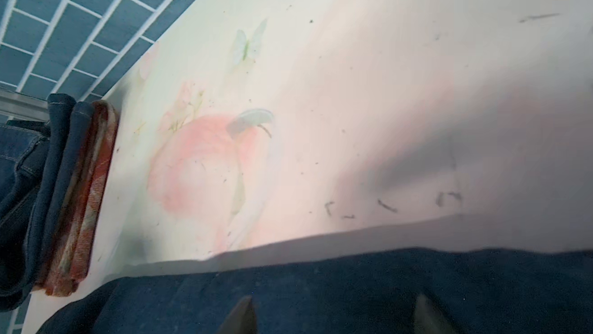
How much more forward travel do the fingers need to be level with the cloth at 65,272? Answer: 17.3 cm in the pointing direction.
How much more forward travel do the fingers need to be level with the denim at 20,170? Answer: 23.8 cm in the pointing direction.
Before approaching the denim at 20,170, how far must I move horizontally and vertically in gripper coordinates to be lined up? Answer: Move the gripper 35.6 cm left and 10.2 cm down.
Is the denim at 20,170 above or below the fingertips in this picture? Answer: In the picture, the denim at 20,170 is above the fingertips.
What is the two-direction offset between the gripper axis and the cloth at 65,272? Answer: Go 28.6 cm left and 18.1 cm down.
